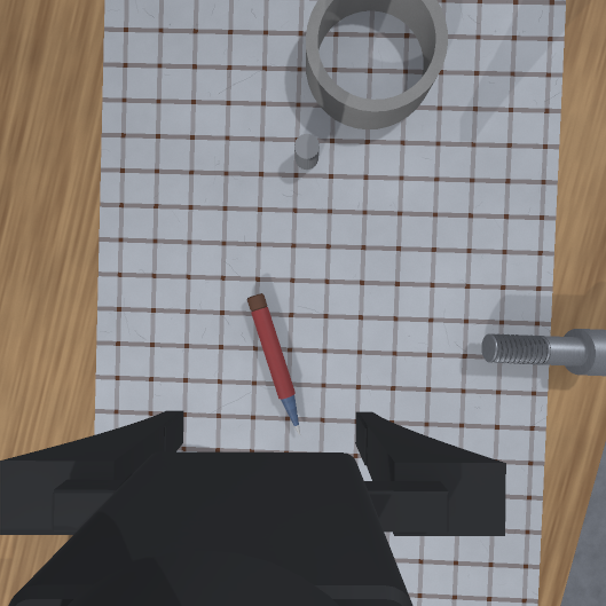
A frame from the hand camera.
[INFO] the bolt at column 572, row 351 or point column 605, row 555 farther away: point column 605, row 555
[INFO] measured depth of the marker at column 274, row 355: 244mm
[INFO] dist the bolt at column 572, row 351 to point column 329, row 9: 273mm
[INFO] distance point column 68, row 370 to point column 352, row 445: 216mm
